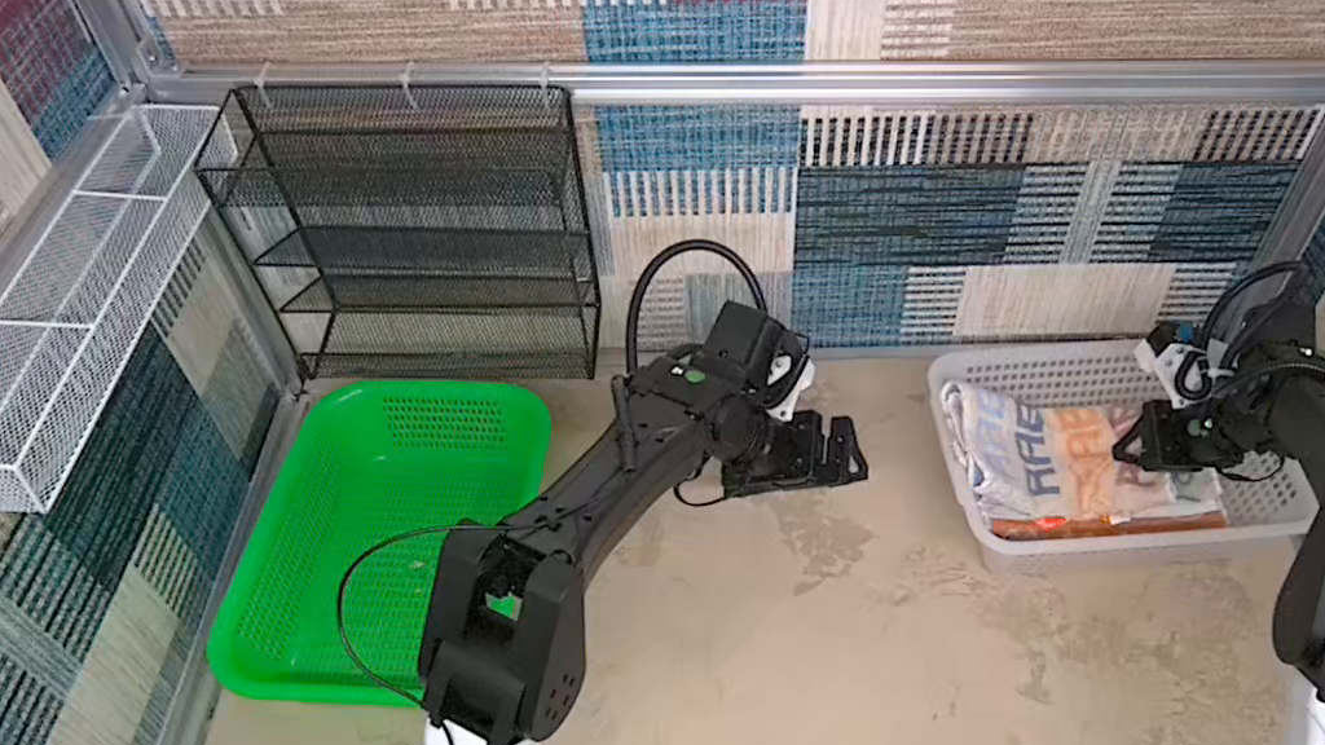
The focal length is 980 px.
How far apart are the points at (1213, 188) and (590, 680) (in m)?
0.862
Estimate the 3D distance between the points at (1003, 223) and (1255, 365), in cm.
40.2
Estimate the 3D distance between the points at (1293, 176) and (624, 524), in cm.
87.4
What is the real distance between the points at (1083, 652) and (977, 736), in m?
0.144
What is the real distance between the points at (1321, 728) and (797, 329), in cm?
76.0
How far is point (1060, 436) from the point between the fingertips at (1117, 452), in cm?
6.0
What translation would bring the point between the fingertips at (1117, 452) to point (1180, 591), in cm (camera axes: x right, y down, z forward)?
5.7, 14.5, -2.1
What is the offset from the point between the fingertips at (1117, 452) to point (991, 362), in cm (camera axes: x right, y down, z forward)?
-12.1, -9.8, 4.4
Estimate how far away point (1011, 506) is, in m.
0.994
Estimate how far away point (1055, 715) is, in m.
0.929
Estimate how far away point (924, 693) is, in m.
0.946
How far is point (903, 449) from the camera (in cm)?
114.4
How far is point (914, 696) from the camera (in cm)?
94.7
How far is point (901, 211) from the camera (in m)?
1.118
